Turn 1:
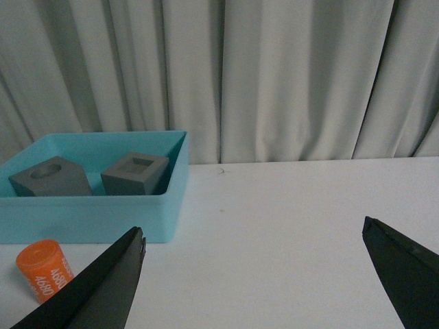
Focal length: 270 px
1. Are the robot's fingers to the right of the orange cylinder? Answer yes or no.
Yes.
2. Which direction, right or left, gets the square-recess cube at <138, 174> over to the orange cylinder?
left
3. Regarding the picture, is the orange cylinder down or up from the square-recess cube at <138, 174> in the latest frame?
down
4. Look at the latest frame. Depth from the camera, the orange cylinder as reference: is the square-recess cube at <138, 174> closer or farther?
farther
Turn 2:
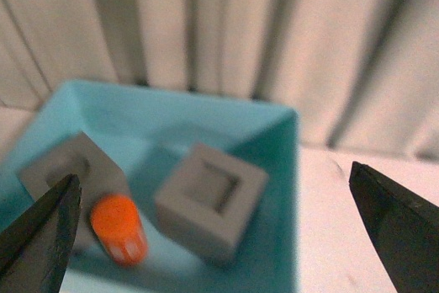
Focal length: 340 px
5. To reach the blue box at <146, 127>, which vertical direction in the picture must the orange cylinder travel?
up
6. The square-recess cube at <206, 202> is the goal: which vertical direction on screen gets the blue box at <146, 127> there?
down
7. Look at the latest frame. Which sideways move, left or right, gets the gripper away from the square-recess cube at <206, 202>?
left
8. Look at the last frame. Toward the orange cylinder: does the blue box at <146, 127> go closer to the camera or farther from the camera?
closer
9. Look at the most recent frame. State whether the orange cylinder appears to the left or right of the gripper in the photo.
left
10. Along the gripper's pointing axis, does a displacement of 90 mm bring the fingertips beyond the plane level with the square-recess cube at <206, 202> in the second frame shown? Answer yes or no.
No.
